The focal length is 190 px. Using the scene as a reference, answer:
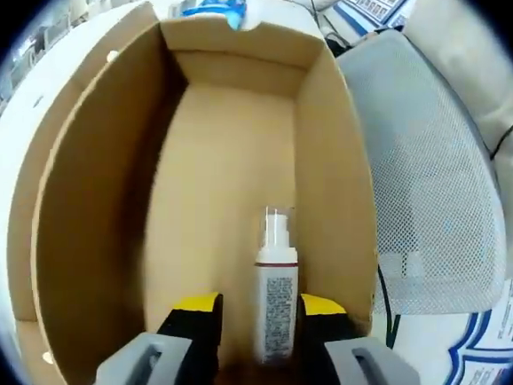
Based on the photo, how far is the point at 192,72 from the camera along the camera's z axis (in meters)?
0.164

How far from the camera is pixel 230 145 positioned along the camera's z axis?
16.0cm

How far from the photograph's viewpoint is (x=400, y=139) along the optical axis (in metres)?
0.195

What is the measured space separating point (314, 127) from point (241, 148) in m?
0.065

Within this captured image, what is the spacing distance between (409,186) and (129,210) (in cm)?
29.5

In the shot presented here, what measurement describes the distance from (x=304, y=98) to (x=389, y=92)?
0.592 ft

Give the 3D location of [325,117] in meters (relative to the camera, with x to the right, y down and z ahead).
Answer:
(0.051, -0.057, 0.123)

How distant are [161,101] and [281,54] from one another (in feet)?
0.410

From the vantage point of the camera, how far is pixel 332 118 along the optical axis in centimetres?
11.5

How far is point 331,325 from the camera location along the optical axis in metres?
0.063

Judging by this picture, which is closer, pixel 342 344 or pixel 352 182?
pixel 342 344

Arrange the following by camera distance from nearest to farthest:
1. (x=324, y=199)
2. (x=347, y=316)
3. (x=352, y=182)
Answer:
(x=347, y=316) < (x=352, y=182) < (x=324, y=199)

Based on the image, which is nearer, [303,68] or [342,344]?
[342,344]

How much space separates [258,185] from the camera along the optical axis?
15.4 cm

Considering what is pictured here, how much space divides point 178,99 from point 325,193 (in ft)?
0.554

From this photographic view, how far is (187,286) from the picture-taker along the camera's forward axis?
11.9 centimetres

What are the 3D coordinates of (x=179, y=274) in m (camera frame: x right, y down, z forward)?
(-0.058, 0.059, 0.120)

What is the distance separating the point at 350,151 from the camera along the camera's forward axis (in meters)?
0.095

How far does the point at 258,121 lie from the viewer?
0.175 metres

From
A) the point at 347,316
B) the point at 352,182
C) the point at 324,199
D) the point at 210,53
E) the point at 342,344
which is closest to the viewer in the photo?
the point at 342,344

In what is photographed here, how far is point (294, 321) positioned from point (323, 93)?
168 millimetres

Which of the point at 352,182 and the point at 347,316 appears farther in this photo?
the point at 352,182

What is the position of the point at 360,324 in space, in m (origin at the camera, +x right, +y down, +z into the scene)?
(0.048, 0.060, 0.060)
